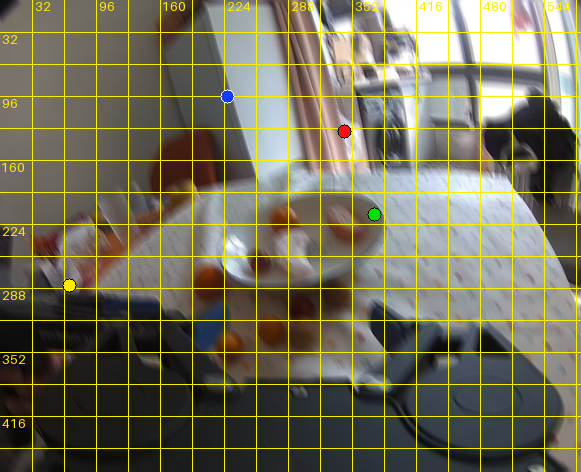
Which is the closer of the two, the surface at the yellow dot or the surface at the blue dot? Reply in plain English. In the depth comparison of the surface at the yellow dot and the surface at the blue dot, the closer one is the surface at the yellow dot.
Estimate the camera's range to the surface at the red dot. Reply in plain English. The camera's distance to the surface at the red dot comes out to 141.8 centimeters.
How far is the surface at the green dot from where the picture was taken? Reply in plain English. Relative to the camera, the surface at the green dot sits at a depth of 33.4 centimeters.
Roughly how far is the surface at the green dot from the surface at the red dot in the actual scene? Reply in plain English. The surface at the green dot and the surface at the red dot are 123.7 centimeters apart.
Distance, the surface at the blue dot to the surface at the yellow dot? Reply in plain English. The distance separating the surface at the blue dot and the surface at the yellow dot is roughly 93.6 centimeters.
